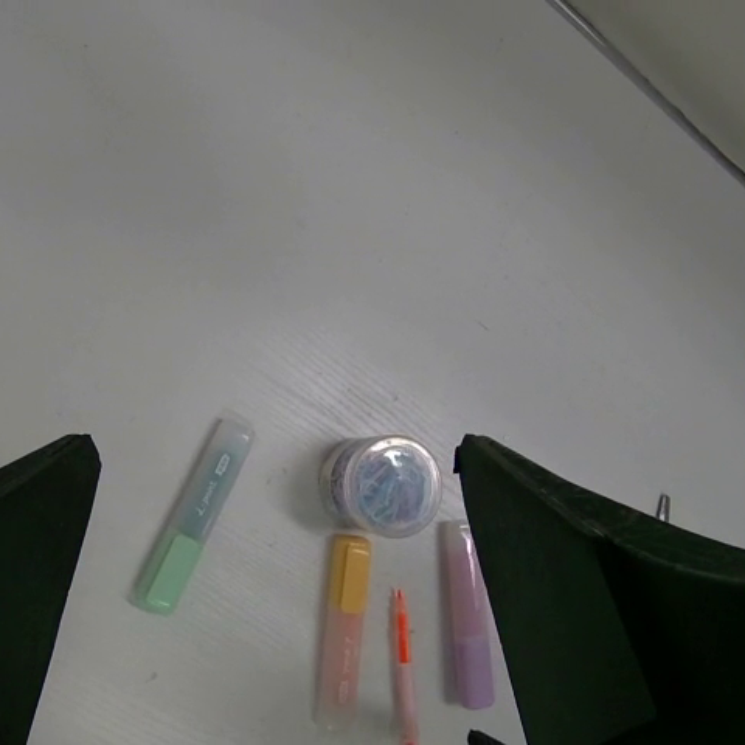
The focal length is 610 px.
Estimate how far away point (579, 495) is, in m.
0.102
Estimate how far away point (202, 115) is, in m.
0.395
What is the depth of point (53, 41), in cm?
37.2
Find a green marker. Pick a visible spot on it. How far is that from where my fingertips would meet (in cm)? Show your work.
Where the fingertips would meet: pixel (277, 447), depth ≈ 14.9 cm
Green marker: pixel (177, 551), depth ≈ 34.5 cm
Forward = object depth - fingertip depth = 34.5 - 14.9 = 19.6 cm
Right of the fingertips ≈ -6.4 cm
Down from the fingertips ≈ 8.1 cm
Distance = √(forward² + right² + down²) = √(19.6² + (-6.4)² + 8.1²) = 22.2 cm
